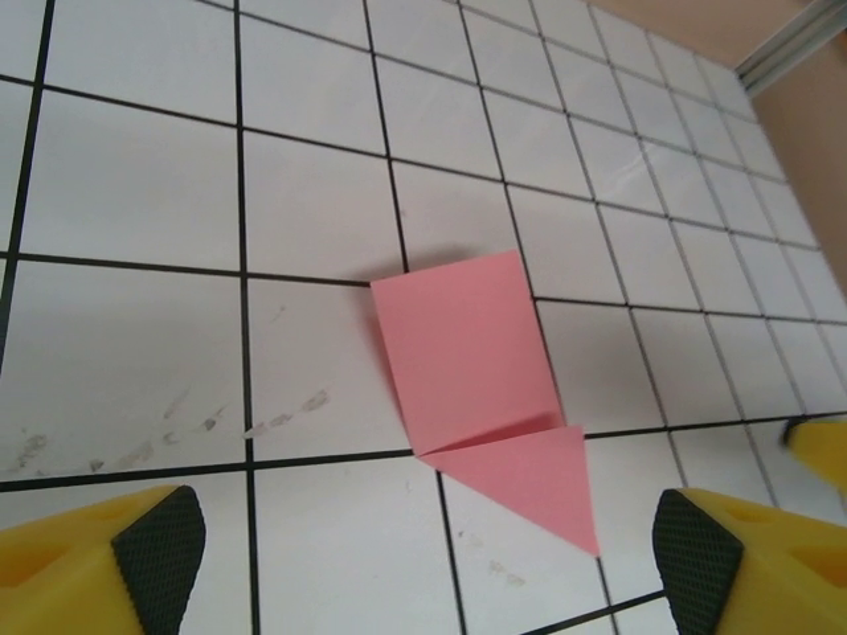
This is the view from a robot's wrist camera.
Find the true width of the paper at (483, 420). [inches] 3.6
